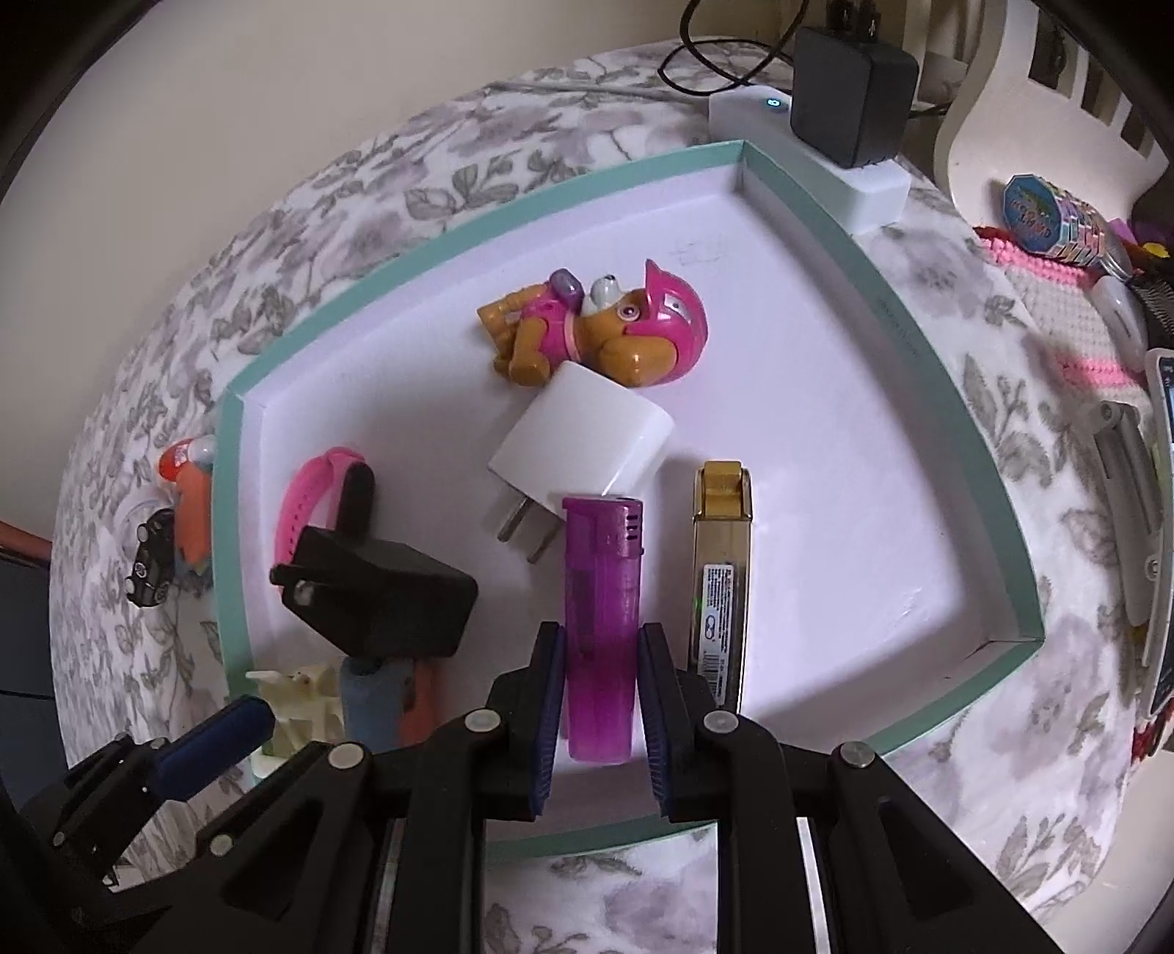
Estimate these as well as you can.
[request] How wide is the purple lighter near 605,528, for grasping purposes? Answer in a sentence.
[reply] The purple lighter near 605,528 is roughly 19mm across.
[request] How far away from the viewer does the purple lighter near 605,528 sit? Answer in a sentence.
[reply] In this image, the depth of the purple lighter near 605,528 is roughly 109mm.
[request] Estimate how far the purple lighter near 605,528 lies from the tray near 894,601 in the physical scene. Answer in a sentence.
[reply] Going straight from the tray near 894,601 to the purple lighter near 605,528 covers 99mm.
[request] Which is nearer in depth, the pink watch near 320,475 or the tray near 894,601? Answer in a sentence.
[reply] When the pink watch near 320,475 and the tray near 894,601 are compared by distance to the camera, the closer is the tray.
